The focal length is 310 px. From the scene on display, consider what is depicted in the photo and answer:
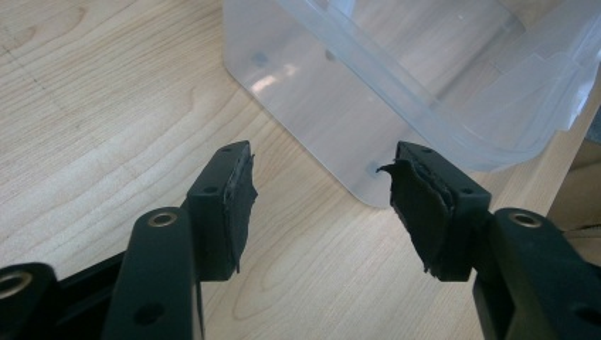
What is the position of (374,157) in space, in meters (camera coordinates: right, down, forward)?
(0.054, -0.009, 0.225)

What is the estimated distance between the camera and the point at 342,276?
0.636ft

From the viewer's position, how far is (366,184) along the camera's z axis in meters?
0.219

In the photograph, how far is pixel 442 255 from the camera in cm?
8.1

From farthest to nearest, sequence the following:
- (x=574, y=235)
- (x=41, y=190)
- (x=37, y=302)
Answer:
(x=574, y=235)
(x=41, y=190)
(x=37, y=302)

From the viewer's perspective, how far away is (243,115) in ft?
0.711

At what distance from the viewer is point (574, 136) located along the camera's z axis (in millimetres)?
295

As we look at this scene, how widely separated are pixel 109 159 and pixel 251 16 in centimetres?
12.0

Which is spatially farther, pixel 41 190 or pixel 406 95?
pixel 41 190

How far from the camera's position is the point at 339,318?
0.185 meters

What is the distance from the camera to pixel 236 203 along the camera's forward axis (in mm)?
86

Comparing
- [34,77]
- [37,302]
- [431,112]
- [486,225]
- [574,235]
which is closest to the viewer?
[37,302]

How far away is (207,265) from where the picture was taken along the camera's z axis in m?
0.081

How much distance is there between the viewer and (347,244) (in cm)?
20.2

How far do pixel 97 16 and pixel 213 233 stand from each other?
224 mm

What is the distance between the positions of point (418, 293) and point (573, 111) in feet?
0.558

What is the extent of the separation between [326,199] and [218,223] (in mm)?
138

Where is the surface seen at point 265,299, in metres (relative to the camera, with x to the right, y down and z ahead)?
(-0.020, 0.075, 0.179)

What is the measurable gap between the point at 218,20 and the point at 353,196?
0.171 metres

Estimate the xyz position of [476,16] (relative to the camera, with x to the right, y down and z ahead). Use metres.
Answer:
(0.187, -0.163, 0.323)

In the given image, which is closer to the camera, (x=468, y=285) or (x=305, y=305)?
(x=305, y=305)

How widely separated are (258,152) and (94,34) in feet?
0.462

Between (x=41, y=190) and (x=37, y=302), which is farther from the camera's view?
(x=41, y=190)
